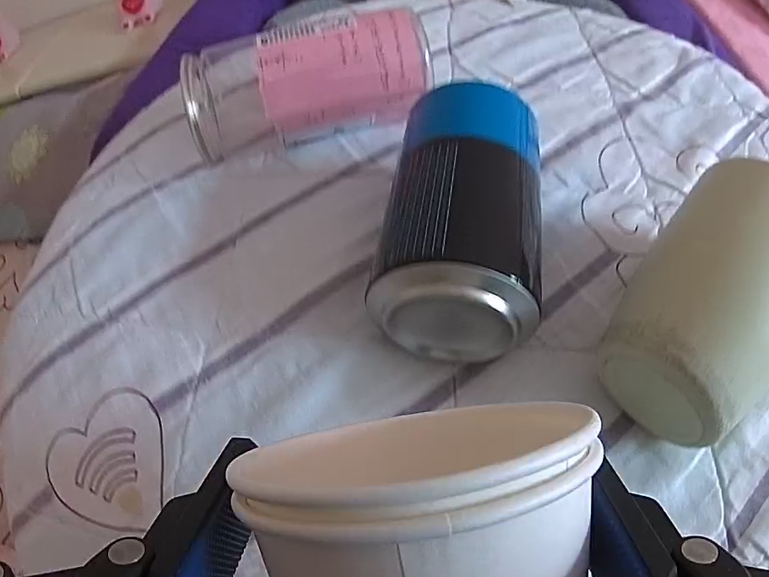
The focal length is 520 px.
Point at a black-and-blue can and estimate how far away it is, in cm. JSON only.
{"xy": [455, 286], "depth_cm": 17.0}
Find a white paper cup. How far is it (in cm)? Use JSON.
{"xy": [427, 546], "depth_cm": 6.6}
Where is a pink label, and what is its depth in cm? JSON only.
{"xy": [352, 65], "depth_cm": 24.8}
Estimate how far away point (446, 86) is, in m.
0.218
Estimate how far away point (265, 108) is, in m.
0.249
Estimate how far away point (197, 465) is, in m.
0.186
